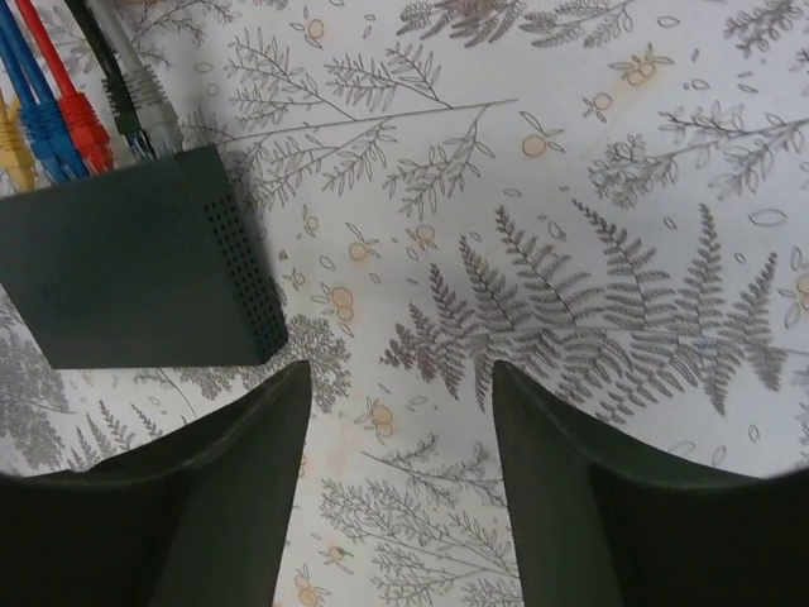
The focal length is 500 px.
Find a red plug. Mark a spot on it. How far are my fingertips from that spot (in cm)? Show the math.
Where the fingertips would meet: pixel (400, 373), depth ~ 14.9 cm
Red plug: pixel (91, 138), depth ~ 23.5 cm
Forward = object depth - fingertip depth = 23.5 - 14.9 = 8.6 cm
Right of the fingertips ~ -14.9 cm
Down from the fingertips ~ -10.1 cm
Distance = sqrt(forward**2 + right**2 + down**2) = sqrt(8.6**2 + (-14.9)**2 + (-10.1)**2) = 19.9 cm
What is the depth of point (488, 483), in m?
0.228
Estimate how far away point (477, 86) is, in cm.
19.3
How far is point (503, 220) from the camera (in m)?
0.200
